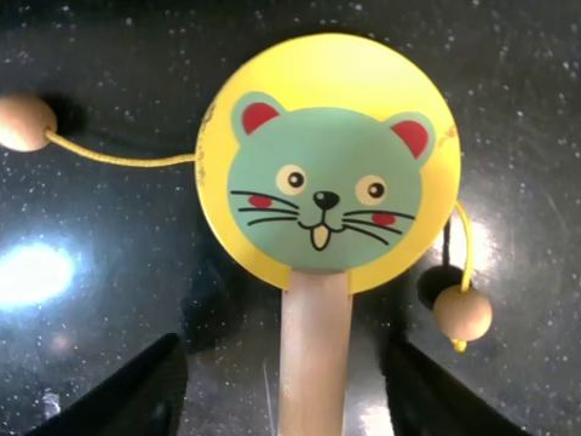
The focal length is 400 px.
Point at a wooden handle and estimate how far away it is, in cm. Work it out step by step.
Location: (315, 362)
Edges: (279, 352), (347, 354)
Size in pixels = sqrt((347 - 279)**2 + (354 - 352)**2) = 68 px
Physical size ~ 1.3 cm
Depth = focal length * physical size / size in pixels = 400 * 1.3 / 68 = 7.6 cm
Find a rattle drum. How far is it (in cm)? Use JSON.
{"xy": [322, 182], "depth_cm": 7.0}
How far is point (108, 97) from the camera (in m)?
0.08
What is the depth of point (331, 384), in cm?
7.4
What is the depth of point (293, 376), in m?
0.07
